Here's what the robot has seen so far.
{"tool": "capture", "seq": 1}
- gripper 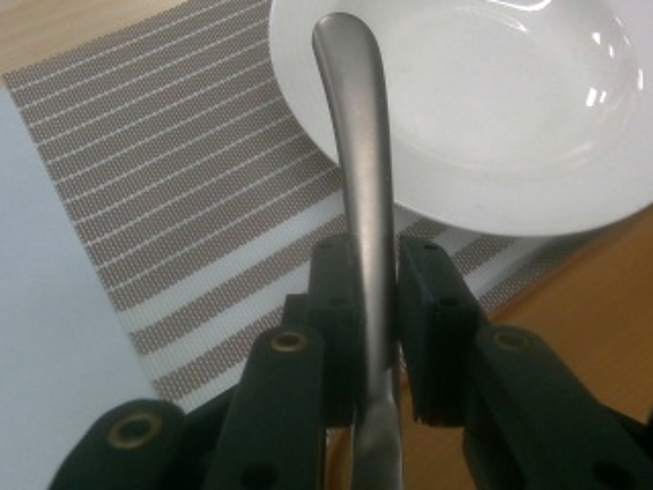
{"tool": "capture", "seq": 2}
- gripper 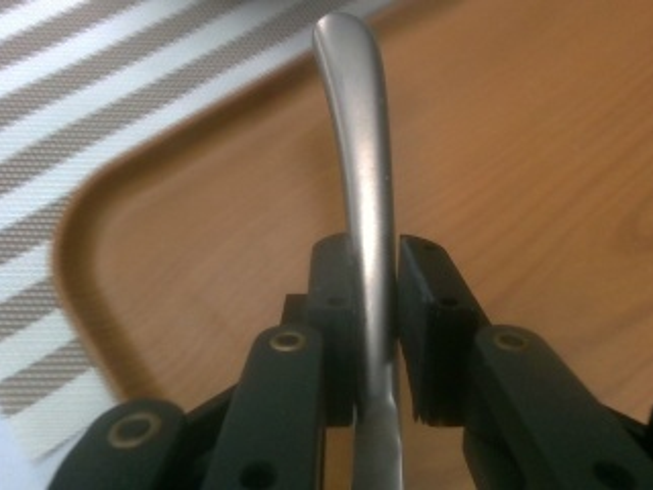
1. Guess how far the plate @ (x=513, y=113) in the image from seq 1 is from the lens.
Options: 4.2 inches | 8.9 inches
8.9 inches
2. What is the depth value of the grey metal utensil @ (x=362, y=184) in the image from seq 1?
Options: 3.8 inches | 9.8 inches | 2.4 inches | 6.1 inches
3.8 inches
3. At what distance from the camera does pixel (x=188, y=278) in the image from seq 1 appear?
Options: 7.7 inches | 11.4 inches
7.7 inches
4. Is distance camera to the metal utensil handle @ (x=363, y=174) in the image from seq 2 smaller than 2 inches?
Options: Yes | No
No
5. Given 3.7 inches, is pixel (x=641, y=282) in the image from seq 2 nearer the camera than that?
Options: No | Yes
No
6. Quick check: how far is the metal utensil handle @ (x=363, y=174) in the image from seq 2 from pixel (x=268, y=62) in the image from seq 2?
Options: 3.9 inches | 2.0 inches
3.9 inches
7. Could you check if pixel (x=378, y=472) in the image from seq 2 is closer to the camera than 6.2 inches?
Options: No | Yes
Yes
